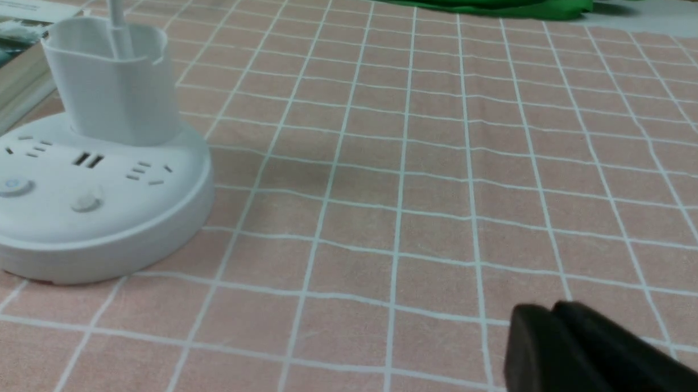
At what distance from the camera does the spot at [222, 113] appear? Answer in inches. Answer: 15.7 in.
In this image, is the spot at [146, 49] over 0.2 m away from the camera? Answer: Yes.
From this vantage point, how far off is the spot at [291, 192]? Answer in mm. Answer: 334 mm.
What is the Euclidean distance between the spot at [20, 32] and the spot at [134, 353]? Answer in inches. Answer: 12.5 in.
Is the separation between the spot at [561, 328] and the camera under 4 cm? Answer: No.
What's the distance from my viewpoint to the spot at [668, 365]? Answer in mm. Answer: 90 mm.
